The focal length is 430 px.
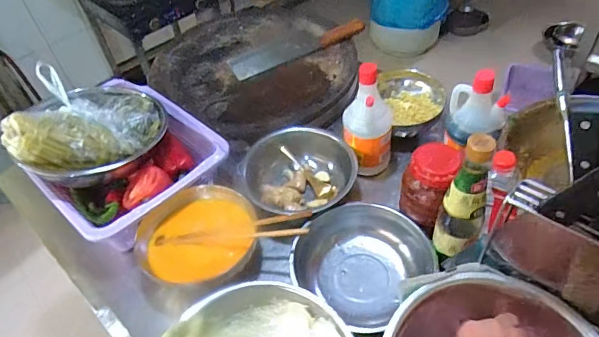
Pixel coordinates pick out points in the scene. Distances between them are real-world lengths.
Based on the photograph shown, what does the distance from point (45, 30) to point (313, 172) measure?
5.788 ft

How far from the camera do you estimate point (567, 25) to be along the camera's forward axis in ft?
7.271

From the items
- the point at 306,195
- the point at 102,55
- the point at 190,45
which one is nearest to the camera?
the point at 306,195

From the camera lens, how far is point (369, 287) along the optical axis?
2.214ft

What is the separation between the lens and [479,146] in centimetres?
51.4

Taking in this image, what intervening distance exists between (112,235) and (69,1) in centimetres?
179.6

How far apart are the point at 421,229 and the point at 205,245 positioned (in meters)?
0.348

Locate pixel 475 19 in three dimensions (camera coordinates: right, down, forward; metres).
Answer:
(1.045, -0.881, 2.557)

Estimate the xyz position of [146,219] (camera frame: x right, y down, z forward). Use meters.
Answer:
(-0.254, 0.085, 0.718)

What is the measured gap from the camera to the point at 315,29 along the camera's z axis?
108.4cm

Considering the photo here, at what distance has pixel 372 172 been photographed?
826 mm

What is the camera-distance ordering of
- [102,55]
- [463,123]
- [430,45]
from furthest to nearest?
[430,45]
[102,55]
[463,123]

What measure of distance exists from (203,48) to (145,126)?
34.9cm

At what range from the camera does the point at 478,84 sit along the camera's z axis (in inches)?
26.18

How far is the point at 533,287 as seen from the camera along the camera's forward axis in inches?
19.25

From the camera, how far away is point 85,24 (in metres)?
2.091

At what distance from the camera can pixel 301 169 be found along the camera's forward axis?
83.5cm

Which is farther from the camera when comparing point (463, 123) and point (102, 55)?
point (102, 55)

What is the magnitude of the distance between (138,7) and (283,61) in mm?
1136

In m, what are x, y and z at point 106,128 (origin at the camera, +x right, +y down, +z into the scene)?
(-0.345, -0.071, 0.771)

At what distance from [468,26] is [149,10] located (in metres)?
1.815

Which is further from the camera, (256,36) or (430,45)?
(430,45)

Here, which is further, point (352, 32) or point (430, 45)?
point (430, 45)
